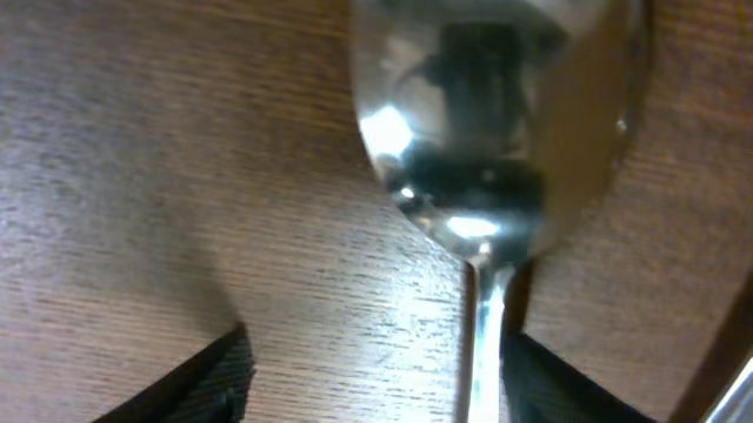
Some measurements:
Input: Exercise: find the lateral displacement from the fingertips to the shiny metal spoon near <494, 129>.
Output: right by 2.0 cm
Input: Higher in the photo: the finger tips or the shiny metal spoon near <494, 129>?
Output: the shiny metal spoon near <494, 129>
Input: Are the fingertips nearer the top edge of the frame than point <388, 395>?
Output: yes
